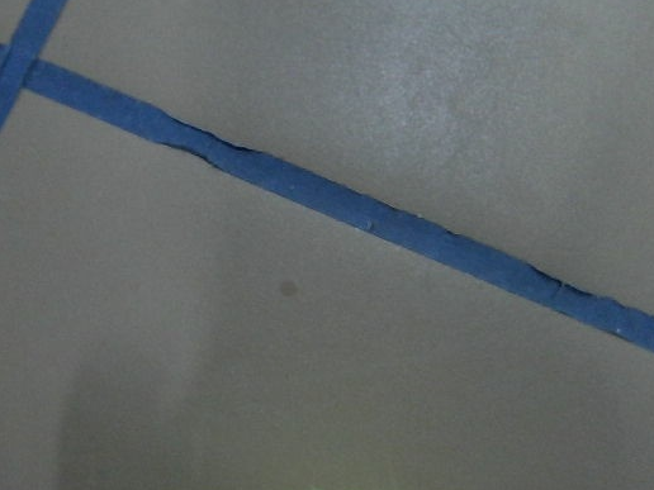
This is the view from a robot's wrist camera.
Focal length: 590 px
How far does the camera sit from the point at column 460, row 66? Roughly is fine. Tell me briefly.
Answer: Maybe 7 inches.
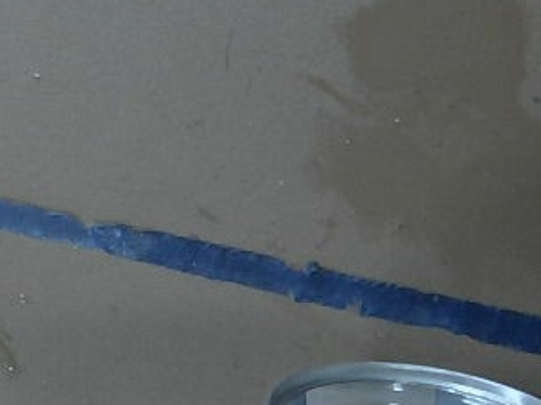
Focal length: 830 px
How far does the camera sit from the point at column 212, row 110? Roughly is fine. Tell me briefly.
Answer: Maybe 9 inches.
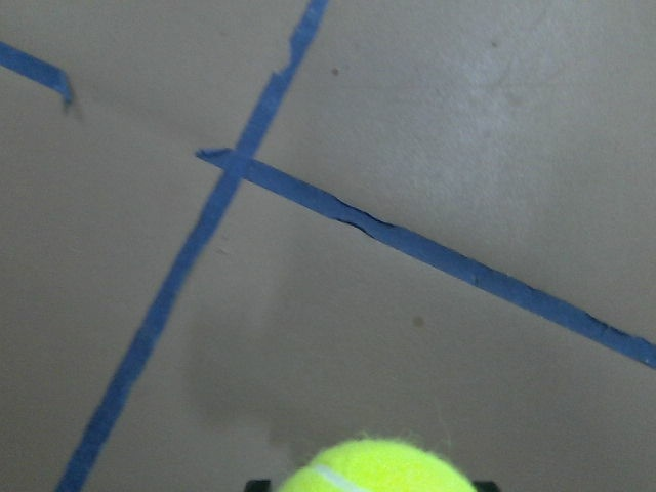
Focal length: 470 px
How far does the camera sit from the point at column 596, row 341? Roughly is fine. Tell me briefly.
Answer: Maybe 9 inches.
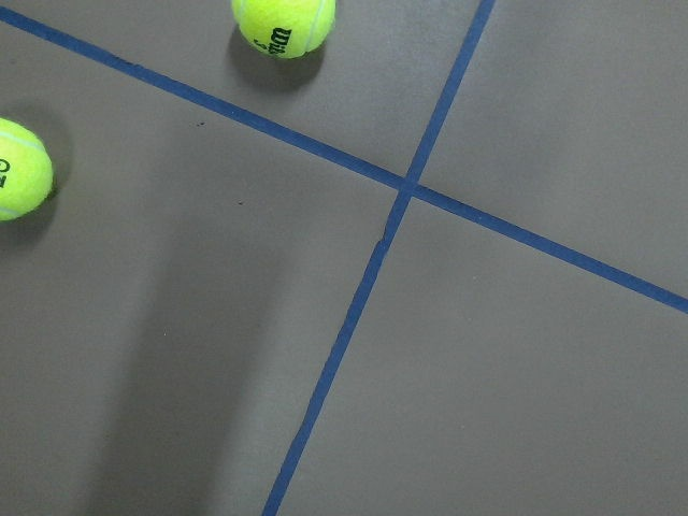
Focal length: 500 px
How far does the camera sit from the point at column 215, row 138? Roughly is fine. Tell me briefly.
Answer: Maybe 14 inches.
